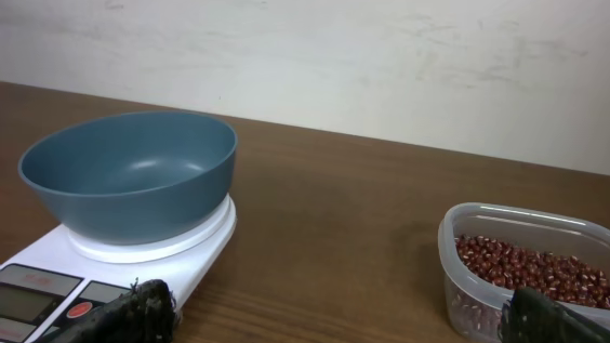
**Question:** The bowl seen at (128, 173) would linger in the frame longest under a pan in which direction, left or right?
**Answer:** left

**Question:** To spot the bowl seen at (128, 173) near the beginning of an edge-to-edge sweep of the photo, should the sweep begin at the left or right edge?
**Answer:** left

